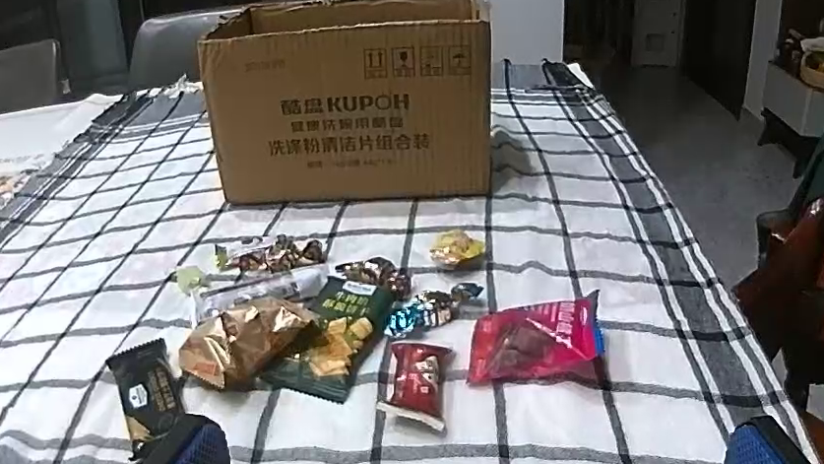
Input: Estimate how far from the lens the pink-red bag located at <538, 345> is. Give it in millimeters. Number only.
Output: 324
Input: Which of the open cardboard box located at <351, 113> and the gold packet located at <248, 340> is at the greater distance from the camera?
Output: open cardboard box
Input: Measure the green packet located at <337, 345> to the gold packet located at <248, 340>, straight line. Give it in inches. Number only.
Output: 2
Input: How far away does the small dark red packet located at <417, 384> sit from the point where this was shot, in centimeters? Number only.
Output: 30
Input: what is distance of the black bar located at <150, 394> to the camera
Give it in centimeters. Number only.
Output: 30
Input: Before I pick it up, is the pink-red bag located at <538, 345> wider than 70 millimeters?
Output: no
